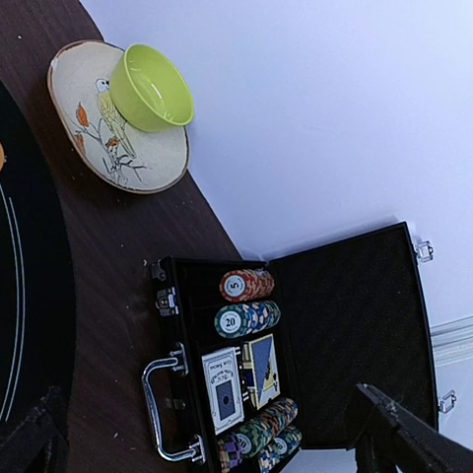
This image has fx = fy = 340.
The range from the camera to the case at (352, 327) is 16.2 in.
Measured against the claw, the case at (352, 327) lies right.
